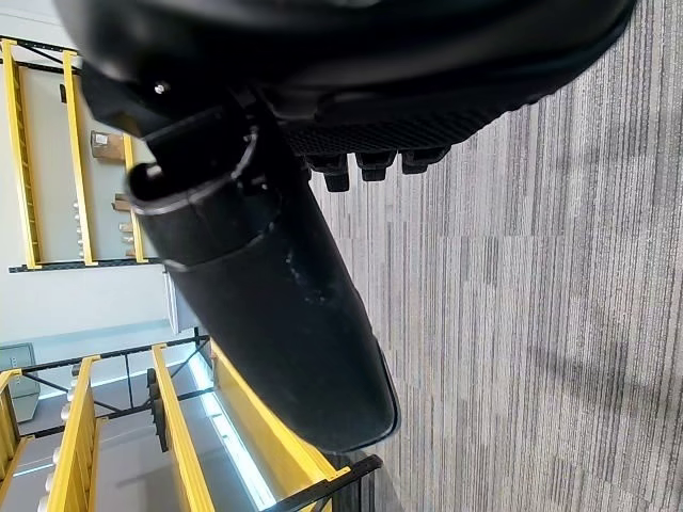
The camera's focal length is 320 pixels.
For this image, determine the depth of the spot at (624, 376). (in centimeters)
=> The spot at (624, 376) sits about 54.1 centimetres away.
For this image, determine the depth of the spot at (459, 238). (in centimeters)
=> The spot at (459, 238) sits about 80.3 centimetres away.
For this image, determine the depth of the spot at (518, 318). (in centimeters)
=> The spot at (518, 318) sits about 69.1 centimetres away.
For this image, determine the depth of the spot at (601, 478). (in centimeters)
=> The spot at (601, 478) sits about 58.4 centimetres away.
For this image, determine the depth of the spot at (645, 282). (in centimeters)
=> The spot at (645, 282) sits about 50.6 centimetres away.
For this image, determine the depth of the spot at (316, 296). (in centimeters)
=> The spot at (316, 296) sits about 6.5 centimetres away.
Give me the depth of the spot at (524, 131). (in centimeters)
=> Estimated at 64.8 centimetres.
